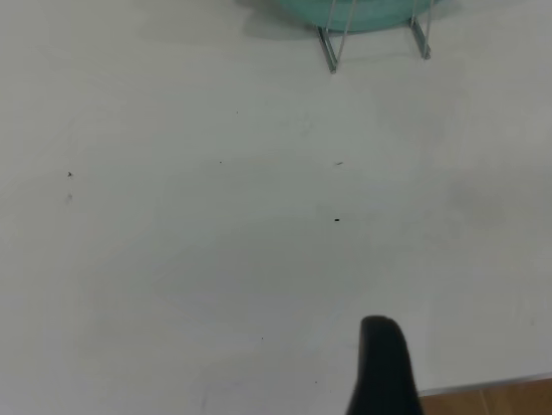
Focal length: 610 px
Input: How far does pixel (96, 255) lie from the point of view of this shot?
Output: 45.8 centimetres
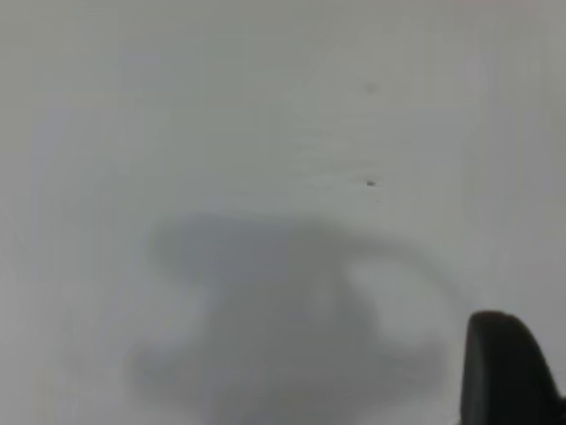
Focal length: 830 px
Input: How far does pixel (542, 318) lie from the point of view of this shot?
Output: 44.3 centimetres
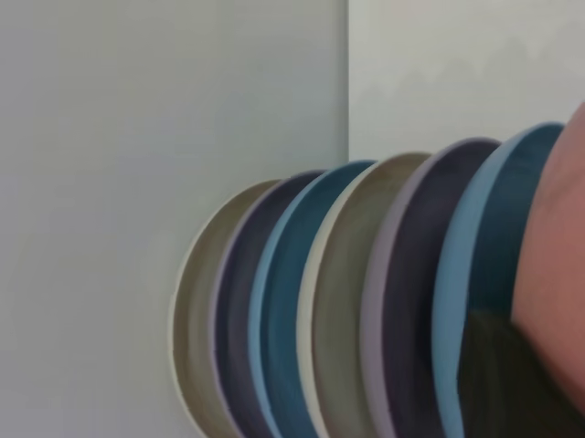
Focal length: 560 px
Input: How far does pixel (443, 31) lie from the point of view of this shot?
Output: 44.2 centimetres
